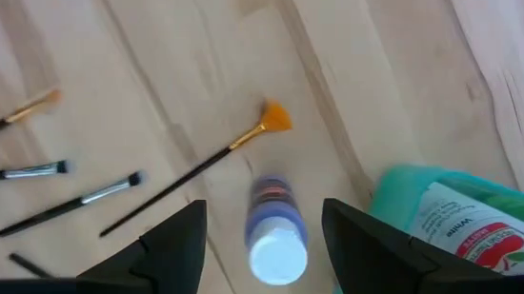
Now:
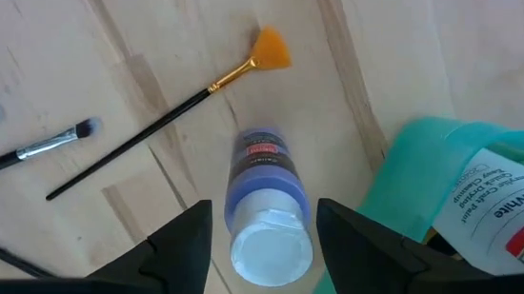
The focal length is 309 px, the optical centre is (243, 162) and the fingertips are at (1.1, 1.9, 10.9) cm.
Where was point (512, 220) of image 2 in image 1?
[457, 237]
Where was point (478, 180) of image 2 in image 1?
[438, 210]
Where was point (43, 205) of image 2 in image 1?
[96, 241]
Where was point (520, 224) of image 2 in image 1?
[462, 239]
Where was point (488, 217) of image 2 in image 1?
[443, 237]
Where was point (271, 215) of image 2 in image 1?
[277, 232]
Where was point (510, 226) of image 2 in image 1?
[456, 242]
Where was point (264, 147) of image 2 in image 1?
[273, 190]
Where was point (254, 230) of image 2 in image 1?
[265, 242]
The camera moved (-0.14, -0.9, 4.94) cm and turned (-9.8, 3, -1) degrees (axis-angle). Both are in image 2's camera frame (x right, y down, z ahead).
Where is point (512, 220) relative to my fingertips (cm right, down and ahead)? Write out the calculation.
Match in image 1: (457, 237)
Lens distortion: small
With the camera's turn undone = (457, 237) rotated by (9.8, -3, 1) degrees = (428, 185)
Parallax in x = 428 - 512 = -84 px
Pixels from centre = 428 - 243 = 185 px
Depth = (focal length × move right - pixels from centre × move ahead) / parallax = (309 × (-0.14) - 185 × 4.94) / (-84) = (-43.26 - 913.9) / (-84) = -957.16 / (-84) = 11.4 cm
Right of the camera = (x - centre x) × depth / focal length = (512 - 243) × 11.4 / 309 = 9.9 cm
Down from the camera = (y - centre y) × depth / focal length = (220 - 162) × 11.4 / 309 = 2.1 cm
From the fingertips = (right, down, depth) - fingertips = (9.9, 2.1, 11.4) - (1.1, 1.9, 10.9) = (8.8, 0.2, 0.5) cm
Between the fingers? no
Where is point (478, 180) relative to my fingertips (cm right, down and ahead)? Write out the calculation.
Match in image 1: (438, 210)
Lens distortion: small
With the camera's turn undone = (438, 210) rotated by (9.8, -3, 1) degrees = (413, 159)
Parallax in x = 413 - 478 = -65 px
Pixels from centre = 413 - 243 = 170 px
Depth = (focal length × move right - pixels from centre × move ahead) / parallax = (309 × (-0.14) - 170 × 4.94) / (-65) = (-43.26 - 839.8) / (-65) = -883.06 / (-65) = 13.6 cm
Right of the camera ≈ 10.5 cm
Down from the camera ≈ 0.8 cm
From the fingertips = (right, down, depth) - fingertips = (10.5, 0.8, 13.6) - (1.1, 1.9, 10.9) = (9.4, -1.1, 2.7) cm
Between the fingers? no
